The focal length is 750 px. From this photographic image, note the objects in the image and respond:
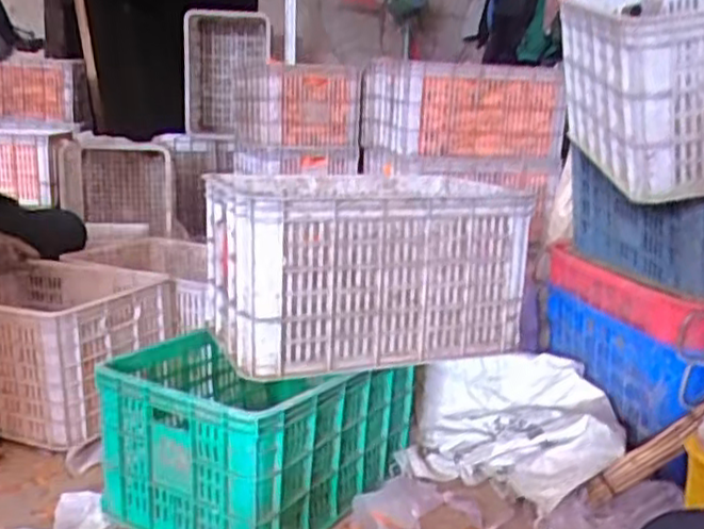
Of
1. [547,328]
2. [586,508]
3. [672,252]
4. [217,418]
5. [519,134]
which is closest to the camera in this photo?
[217,418]

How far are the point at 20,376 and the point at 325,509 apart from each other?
0.665 m

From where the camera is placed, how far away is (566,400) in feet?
4.807

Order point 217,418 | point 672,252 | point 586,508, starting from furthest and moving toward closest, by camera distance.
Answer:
point 672,252, point 586,508, point 217,418

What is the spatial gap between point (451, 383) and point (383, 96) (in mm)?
1088

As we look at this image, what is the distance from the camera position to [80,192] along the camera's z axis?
2783mm

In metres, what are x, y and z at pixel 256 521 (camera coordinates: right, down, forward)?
(-0.134, 0.359, 1.049)

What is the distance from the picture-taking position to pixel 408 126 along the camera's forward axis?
6.758 feet

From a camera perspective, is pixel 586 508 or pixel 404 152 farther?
pixel 404 152

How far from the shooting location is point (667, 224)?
1318 millimetres

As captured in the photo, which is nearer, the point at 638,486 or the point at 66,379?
the point at 638,486

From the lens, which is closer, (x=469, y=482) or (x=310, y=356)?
(x=310, y=356)

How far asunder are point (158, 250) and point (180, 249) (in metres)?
0.060

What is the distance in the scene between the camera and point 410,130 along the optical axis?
2066mm

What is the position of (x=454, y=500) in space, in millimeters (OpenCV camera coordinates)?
(175, 404, 1275)

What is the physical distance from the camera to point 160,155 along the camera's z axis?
2759 millimetres

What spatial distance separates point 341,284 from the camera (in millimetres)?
1160

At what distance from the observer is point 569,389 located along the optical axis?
1469 mm

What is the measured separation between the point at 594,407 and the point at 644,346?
17.9 centimetres

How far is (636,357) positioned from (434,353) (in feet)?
1.313

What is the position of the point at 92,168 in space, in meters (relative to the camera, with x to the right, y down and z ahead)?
(-0.926, -0.342, 2.684)

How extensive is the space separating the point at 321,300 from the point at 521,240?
35.8 centimetres

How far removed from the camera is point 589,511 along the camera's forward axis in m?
1.151
